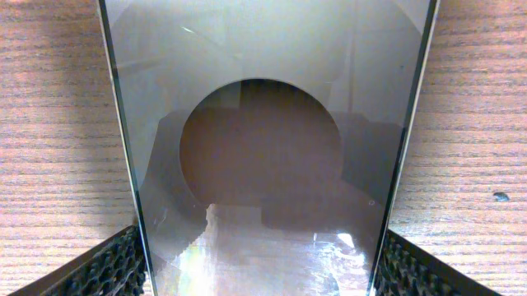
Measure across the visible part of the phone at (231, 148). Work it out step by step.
Physical size: about 8.7 cm
Edge pixels: (125, 148), (405, 148)
Size in pixels = 405 - 125 = 280 px
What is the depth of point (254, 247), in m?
0.097
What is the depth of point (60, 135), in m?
0.084
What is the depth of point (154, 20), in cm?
7.0
